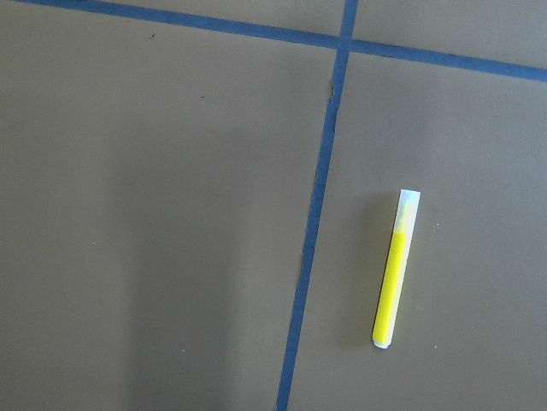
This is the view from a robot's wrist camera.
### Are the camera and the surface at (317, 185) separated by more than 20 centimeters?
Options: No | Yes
Yes

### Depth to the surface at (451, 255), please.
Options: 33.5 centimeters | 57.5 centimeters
33.5 centimeters

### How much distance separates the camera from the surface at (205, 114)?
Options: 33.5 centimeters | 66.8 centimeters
33.5 centimeters

